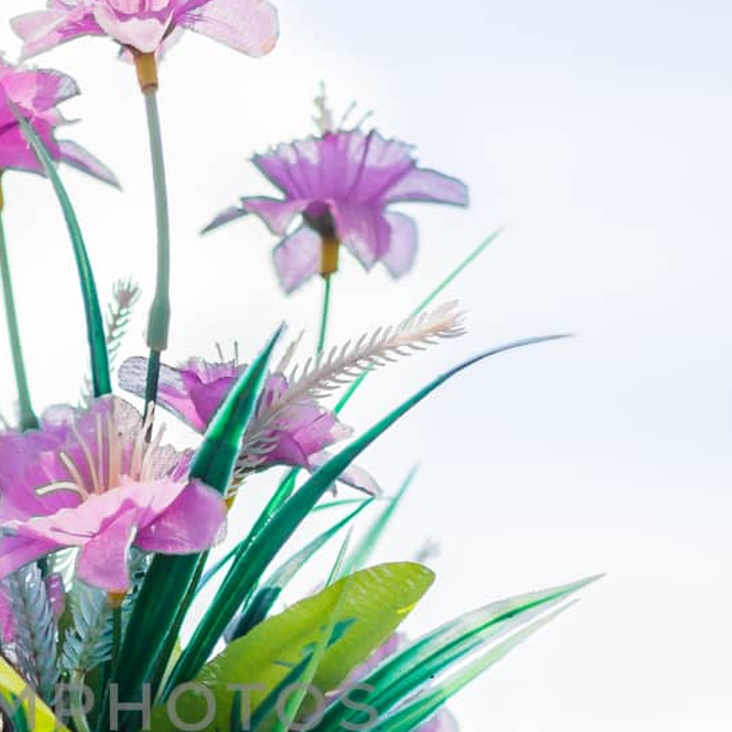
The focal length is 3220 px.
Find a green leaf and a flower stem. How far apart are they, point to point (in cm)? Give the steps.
Green leaf: at (184, 570), depth ≈ 44.0 cm
Flower stem: at (162, 228), depth ≈ 44.4 cm
Difference across the image ≈ 4.7 cm
Depth difference = 44.4 − 44.0 = 0.4 cm
Straight-line distance = √(difference across the image² + depth difference²) = √(4.7² + 0.4²) = 4.7 cm
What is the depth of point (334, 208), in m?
0.477
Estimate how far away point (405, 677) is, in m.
0.456
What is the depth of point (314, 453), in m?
0.453
